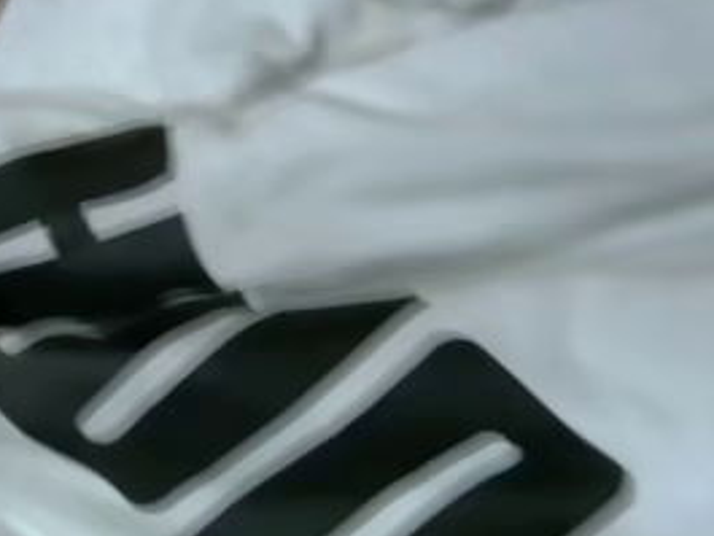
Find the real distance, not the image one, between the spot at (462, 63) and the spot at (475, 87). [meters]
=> As the crow flies, the spot at (462, 63) to the spot at (475, 87) is 0.006 m.
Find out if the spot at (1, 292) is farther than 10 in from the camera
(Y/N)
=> N
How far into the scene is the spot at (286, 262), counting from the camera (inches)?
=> The distance between the lens and the spot at (286, 262) is 7.8 in.
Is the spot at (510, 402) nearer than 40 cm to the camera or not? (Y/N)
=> Y
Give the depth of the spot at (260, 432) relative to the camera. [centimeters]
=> Relative to the camera, the spot at (260, 432) sits at a depth of 19.5 cm.
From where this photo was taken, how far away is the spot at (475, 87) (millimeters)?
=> In this image, the depth of the spot at (475, 87) is roughly 200 mm.
